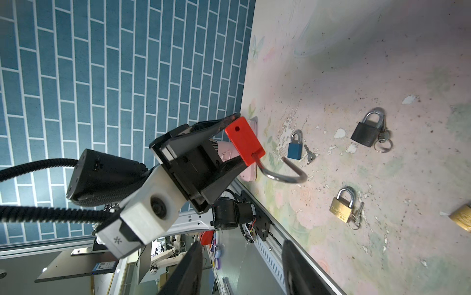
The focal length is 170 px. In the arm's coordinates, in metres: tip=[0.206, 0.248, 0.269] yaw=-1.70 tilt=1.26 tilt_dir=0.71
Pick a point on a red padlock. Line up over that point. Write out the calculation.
Red padlock: at (244, 142)
Going straight down, the gripper lands at: (435, 220)
Offset right in the picture ≈ -0.033 m
Offset up in the picture ≈ 0.070 m
Picture right, in the arm's axes = (cos(yaw), sin(yaw)) = (cos(-1.70), sin(-1.70)) = (-0.129, -0.992)
Picture up, in the arm's axes = (-sin(yaw), cos(yaw)) = (0.992, -0.129)
Move = offset right · picture right + offset up · picture up = -0.033 · (-0.129, -0.992) + 0.070 · (0.992, -0.129) = (0.074, 0.024) m
New position = tip + move = (0.206, 0.248) + (0.074, 0.024) = (0.280, 0.272) m
Length of the move = √(0.074² + 0.024²) = 0.078 m
Lined up before the move (within 0.02 m)? 0.078 ≥ 0.02, so no
